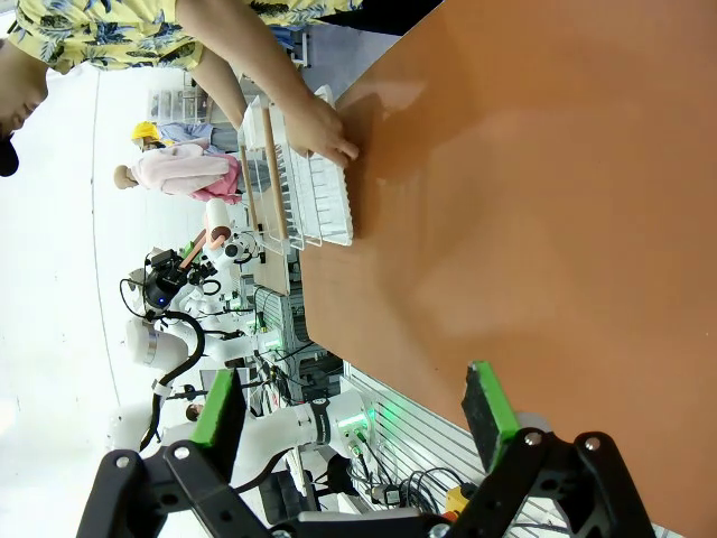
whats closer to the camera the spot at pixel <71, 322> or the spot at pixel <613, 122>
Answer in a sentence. Pretty sure it's the spot at pixel <613, 122>.
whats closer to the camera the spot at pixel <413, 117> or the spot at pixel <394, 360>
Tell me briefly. Looks like the spot at pixel <413, 117>.
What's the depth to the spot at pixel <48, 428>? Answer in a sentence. It's 2.95 m away.
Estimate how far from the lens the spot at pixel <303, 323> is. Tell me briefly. Around 2.26 m.
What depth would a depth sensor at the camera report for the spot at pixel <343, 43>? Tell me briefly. 2.68 m or so.
